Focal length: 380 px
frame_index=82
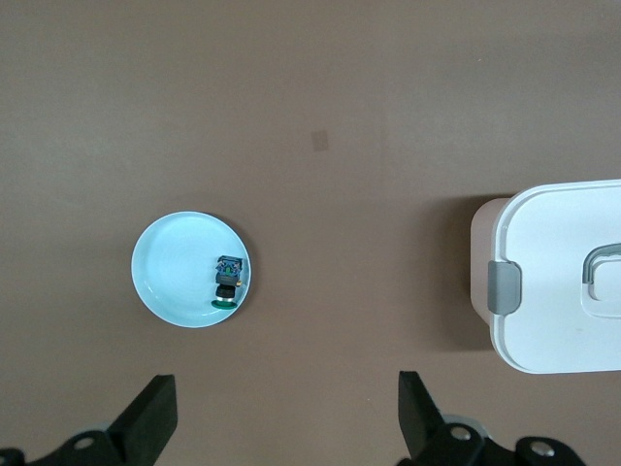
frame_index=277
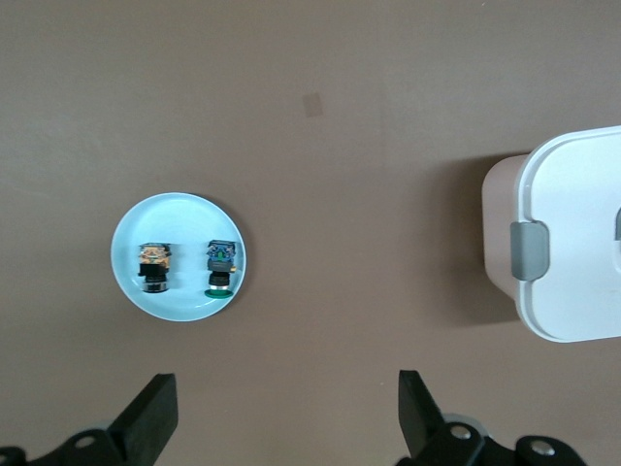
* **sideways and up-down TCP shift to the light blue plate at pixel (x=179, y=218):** Left 7 in; up 2 in.
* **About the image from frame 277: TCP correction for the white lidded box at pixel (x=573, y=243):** Right 11 in; up 1 in.
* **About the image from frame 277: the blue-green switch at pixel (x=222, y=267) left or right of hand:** Left.
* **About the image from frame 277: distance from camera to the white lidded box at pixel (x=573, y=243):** 16 in.
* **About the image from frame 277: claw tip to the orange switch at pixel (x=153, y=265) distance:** 16 in.
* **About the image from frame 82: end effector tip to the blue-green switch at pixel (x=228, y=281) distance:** 17 in.
